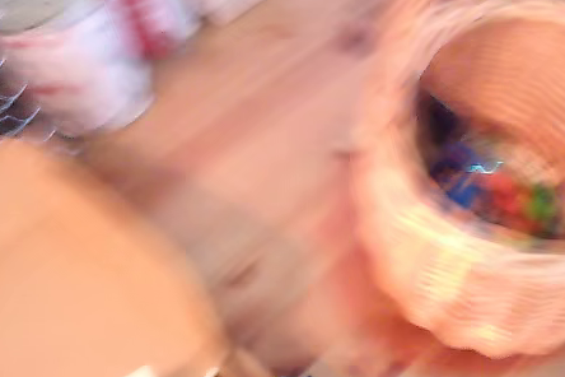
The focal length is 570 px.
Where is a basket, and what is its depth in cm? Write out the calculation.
Position in the image: (528, 65)
Edges: (476, 349), (561, 1)
Span in pixels = √((561 - 476)² + (349 - 1)²) = 358 px
Real span ≈ 23.5 cm
Distance from the camera = focal length · real span / span in pixels = 570 · 23.5 / 358 = 37.4 cm
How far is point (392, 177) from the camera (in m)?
0.328
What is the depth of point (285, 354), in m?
0.407
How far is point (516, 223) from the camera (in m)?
0.399
